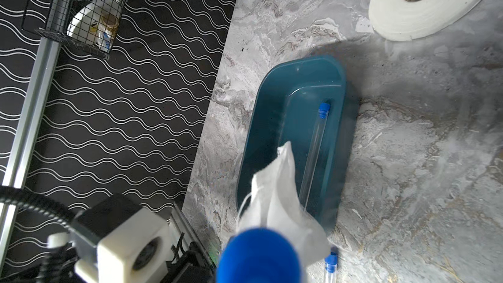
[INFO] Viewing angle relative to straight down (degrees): 53 deg
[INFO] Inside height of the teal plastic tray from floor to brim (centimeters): 6.1 cm
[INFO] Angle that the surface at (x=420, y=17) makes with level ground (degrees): 5 deg
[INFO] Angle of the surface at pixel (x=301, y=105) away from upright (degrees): 89 deg
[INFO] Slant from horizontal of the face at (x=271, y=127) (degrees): 80 deg
